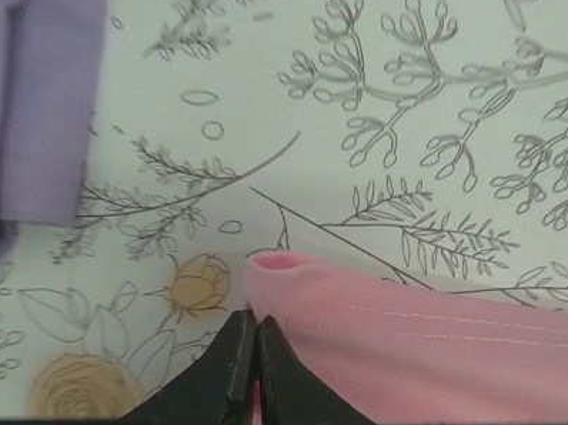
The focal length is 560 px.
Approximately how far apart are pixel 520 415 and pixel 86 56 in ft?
0.550

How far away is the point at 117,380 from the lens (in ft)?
0.556

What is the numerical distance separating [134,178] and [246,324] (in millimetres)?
69

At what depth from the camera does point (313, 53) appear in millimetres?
173

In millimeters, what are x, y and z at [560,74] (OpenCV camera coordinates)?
(78, -39, 165)

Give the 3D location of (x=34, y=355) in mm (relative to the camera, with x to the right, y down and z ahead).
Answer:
(-80, 46, 173)

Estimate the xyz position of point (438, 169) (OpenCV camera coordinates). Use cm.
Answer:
(4.5, -1.2, 16.6)

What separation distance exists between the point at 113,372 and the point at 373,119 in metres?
0.111

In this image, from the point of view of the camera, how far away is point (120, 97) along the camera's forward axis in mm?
179

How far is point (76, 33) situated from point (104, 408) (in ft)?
0.384

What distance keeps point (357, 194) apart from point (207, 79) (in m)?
0.059

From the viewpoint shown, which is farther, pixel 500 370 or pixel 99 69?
pixel 99 69

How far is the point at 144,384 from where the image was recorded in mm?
168

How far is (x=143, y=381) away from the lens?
0.553ft

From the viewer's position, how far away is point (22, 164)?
0.165 metres

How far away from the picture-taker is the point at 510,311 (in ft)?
0.520

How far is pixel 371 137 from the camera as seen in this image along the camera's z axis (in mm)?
169

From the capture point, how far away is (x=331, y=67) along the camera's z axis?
172 mm

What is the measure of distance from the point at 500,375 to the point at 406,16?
0.108 meters

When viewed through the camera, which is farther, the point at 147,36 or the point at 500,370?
the point at 147,36
